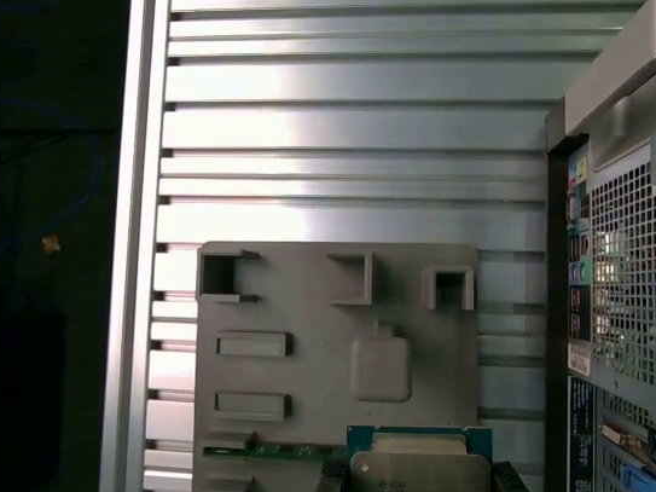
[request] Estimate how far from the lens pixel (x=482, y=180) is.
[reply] Roughly 14.4 inches
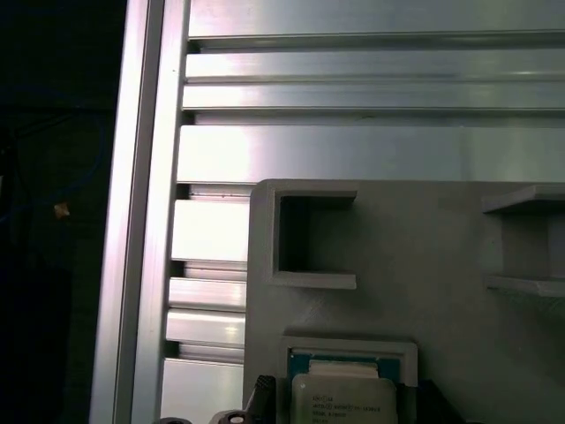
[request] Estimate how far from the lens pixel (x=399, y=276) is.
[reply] Roughly 6.3 inches
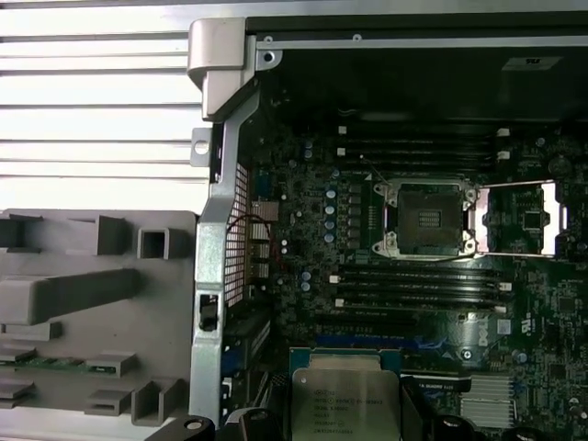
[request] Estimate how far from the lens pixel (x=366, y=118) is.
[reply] Roughly 13.1 inches
